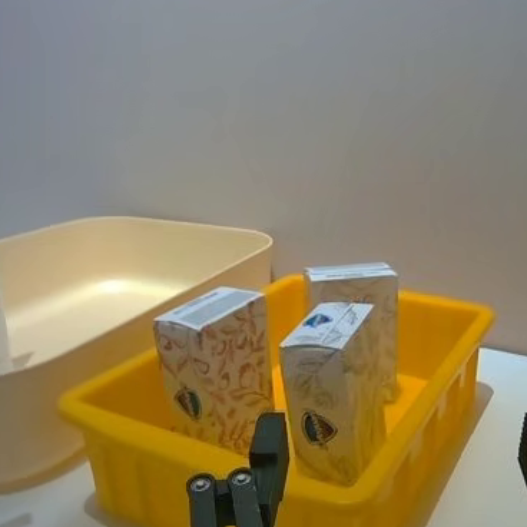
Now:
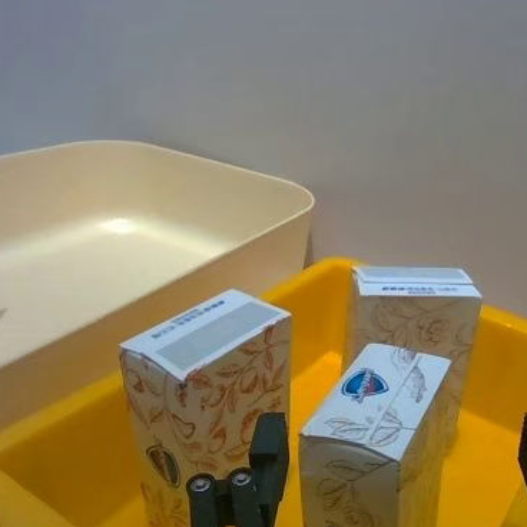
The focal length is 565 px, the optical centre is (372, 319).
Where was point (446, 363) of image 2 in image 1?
[370, 306]
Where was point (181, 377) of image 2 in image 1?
[198, 329]
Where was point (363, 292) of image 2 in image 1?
[313, 280]
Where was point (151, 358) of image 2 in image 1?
[176, 322]
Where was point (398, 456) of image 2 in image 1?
[341, 348]
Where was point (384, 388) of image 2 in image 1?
[330, 320]
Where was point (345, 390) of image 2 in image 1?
[306, 324]
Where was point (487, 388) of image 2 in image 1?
[419, 353]
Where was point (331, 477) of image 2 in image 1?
[302, 373]
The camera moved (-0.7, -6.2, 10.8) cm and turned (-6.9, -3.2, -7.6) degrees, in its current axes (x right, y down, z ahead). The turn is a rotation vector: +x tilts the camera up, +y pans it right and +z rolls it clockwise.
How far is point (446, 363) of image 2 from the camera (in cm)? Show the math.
In image 1: (370, 306)
Lens distortion: small
With the camera's turn undone = (370, 306) rotated by (6.9, 3.2, 7.6) degrees = (408, 239)
Parallax in y = 239 − 363 = -124 px
Pixels from centre = 239 − 319 = -80 px
Depth = (focal length × move down − pixels from centre × move ahead) ÷ parallax = (565 × (-6.2) − (-80) × 10.8) ÷ (-124) = (-3503 − (-864)) ÷ (-124) = -2639 ÷ (-124) = 21.3 cm
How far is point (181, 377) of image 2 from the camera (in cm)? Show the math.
In image 1: (198, 329)
Lens distortion: small
With the camera's turn undone = (198, 329) rotated by (6.9, 3.2, 7.6) degrees = (235, 240)
Parallax in y = 240 − 377 = -137 px
Pixels from centre = 240 − 319 = -79 px
Depth = (focal length × move down − pixels from centre × move ahead) ÷ parallax = (565 × (-6.2) − (-79) × 10.8) ÷ (-137) = (-3503 − (-853.2)) ÷ (-137) = -2649.8 ÷ (-137) = 19.3 cm
